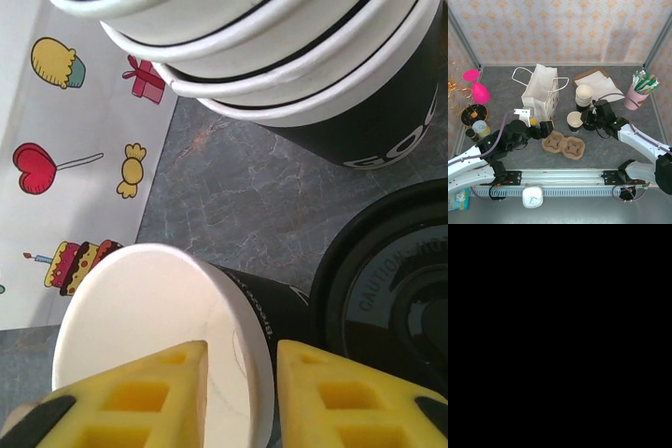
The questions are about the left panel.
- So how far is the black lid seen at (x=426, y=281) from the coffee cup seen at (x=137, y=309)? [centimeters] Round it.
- The distance from the black lid seen at (x=426, y=281) to the coffee cup seen at (x=137, y=309) is 10 centimeters.
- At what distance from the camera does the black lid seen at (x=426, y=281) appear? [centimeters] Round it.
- In camera coordinates, the black lid seen at (x=426, y=281) has a depth of 9 centimeters.
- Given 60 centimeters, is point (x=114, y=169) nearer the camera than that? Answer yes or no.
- yes
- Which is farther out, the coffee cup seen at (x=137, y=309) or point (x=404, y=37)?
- Of the coffee cup seen at (x=137, y=309) and point (x=404, y=37), the more remote from the camera is the coffee cup seen at (x=137, y=309).
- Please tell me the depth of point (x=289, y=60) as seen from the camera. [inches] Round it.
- Point (x=289, y=60) sits 3 inches from the camera.
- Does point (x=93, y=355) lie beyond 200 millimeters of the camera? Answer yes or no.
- no
